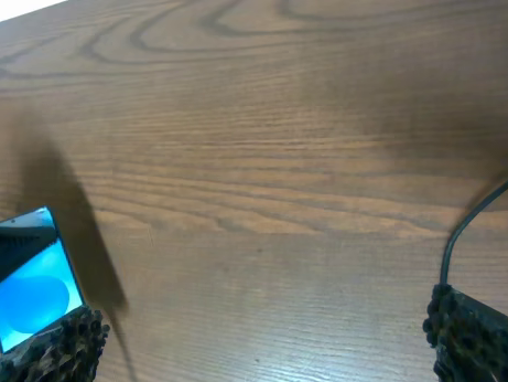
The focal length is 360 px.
Input: what's the forward distance to the phone at <36, 296> from the fingertips along the approach axis
Output: ~19.4 cm
Input: Estimate how far the phone at <36, 296> sits to the left or right of the gripper tips.
Output: 20.4 cm left
